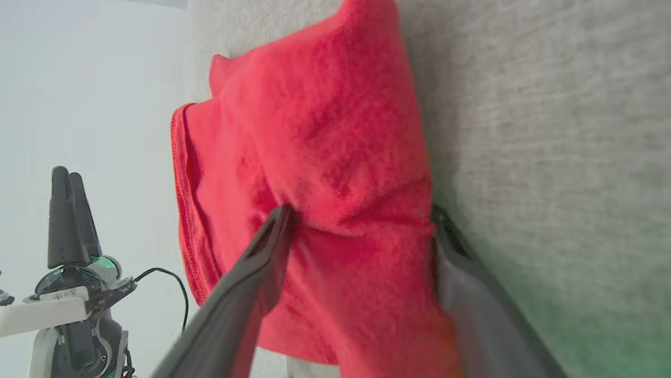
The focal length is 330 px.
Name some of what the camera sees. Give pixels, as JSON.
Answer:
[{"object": "garment", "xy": [315, 113]}]

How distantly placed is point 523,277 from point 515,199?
0.019m

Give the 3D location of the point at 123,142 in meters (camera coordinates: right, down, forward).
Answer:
(-0.511, -0.113, 0.802)

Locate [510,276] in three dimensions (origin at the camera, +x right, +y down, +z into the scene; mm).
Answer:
(43, 21, 76)

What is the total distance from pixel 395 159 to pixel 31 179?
3.014 feet

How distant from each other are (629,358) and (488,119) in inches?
2.21

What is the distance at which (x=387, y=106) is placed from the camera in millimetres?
87

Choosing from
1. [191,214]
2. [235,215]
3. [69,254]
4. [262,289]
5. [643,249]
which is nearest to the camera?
[643,249]

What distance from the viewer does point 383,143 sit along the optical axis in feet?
0.292

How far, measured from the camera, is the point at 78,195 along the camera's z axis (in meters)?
0.302

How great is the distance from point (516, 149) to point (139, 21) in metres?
1.078

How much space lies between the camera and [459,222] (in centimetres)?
8.7

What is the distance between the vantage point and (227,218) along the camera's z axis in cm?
17.9

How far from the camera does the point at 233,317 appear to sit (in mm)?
70

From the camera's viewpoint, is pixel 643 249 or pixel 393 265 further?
pixel 393 265

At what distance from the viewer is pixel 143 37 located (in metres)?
0.866

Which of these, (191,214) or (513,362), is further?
(191,214)

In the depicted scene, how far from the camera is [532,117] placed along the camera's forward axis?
64 millimetres
